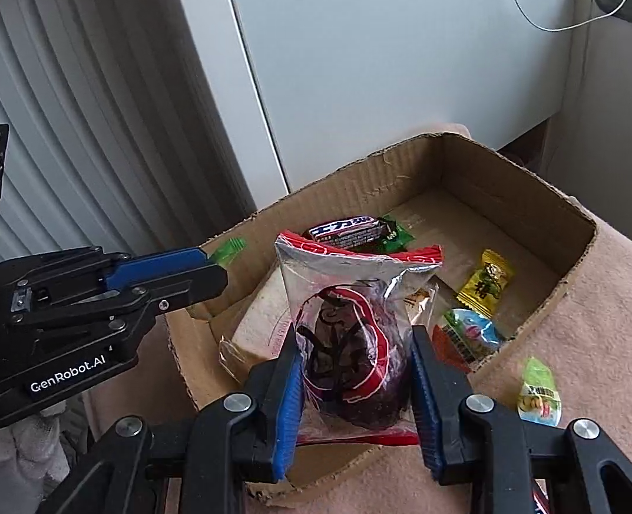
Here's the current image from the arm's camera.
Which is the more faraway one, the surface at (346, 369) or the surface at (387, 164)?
The surface at (387, 164).
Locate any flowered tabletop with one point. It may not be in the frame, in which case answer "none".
none
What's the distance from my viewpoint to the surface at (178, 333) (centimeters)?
20.5 centimeters.
